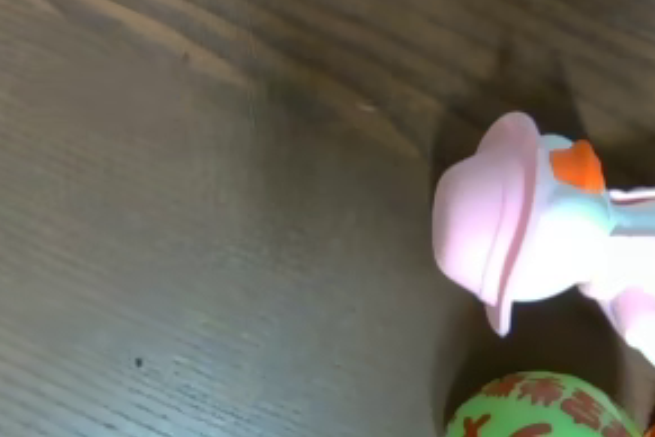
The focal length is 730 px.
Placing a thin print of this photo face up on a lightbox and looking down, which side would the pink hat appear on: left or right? right
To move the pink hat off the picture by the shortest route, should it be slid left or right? right
